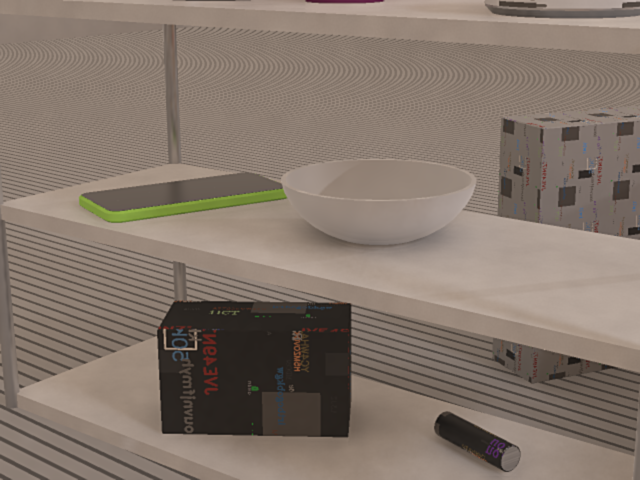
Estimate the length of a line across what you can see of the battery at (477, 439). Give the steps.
True size ≈ 1.8 cm
Opposite edges: (471, 453), (483, 429)
Size in the image = sqrt((483 - 471)^2 + (453 - 429)^2) = 27 px
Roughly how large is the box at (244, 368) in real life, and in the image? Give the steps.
True size ≈ 13.1 cm
Opposite edges: (159, 367), (350, 370)
Size in the image = sqrt((350 - 159)^2 + (370 - 367)^2) = 191 px
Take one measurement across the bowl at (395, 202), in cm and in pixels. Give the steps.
True size ≈ 10.9 cm
Opposite edges: (290, 202), (467, 202)
Size in the image = 467 - 290 = 177 px
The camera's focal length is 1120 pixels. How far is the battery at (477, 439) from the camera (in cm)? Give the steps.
Depth = focal length * true size / size in the image = 1120 * 1.8 / 27 = 74.7 cm
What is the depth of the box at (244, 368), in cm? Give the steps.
Depth = focal length * true size / size in the image = 1120 * 13.1 / 191 = 76.8 cm
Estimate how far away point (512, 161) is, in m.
0.873
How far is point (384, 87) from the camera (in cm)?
254.4
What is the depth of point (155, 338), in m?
0.958
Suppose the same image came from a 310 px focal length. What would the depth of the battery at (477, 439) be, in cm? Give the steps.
Depth = focal length * true size / size in the image = 310 * 1.8 / 27 = 20.7 cm
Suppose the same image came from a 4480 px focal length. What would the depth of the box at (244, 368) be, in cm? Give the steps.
Depth = focal length * true size / size in the image = 4480 * 13.1 / 191 = 307.3 cm
